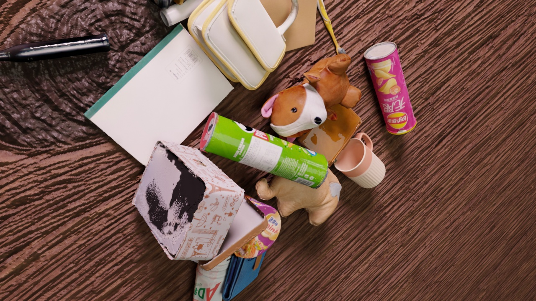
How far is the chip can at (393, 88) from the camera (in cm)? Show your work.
Edge pixels: (378, 43), (402, 134)
Actual size parallel to the image plane ≈ 21.5 cm
Size in pixels = √((402 − 378)² + (134 − 43)²) = 94 px
Focal length ≈ 380 px
Depth = focal length × actual size ÷ size in pixels = 380 × 21.5 ÷ 94 = 86.9 cm
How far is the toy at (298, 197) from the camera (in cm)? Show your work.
Edge pixels: (259, 197), (341, 186)
Actual size parallel to the image plane ≈ 17.5 cm
Size in pixels = √((341 − 259)² + (197 − 186)²) = 83 px
Depth = focal length × actual size ÷ size in pixels = 380 × 17.5 ÷ 83 = 80.1 cm
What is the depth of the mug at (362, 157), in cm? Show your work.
Edge pixels: (345, 147), (384, 177)
Actual size parallel to the image plane ≈ 11.5 cm
Size in pixels = √((384 − 345)² + (177 − 147)²) = 49 px
Depth = focal length × actual size ÷ size in pixels = 380 × 11.5 ÷ 49 = 89.2 cm
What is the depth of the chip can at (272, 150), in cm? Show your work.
Edge pixels: (204, 130), (326, 177)
Actual size parallel to the image plane ≈ 24.1 cm
Size in pixels = √((326 − 204)² + (177 − 130)²) = 131 px
Depth = focal length × actual size ÷ size in pixels = 380 × 24.1 ÷ 131 = 69.9 cm
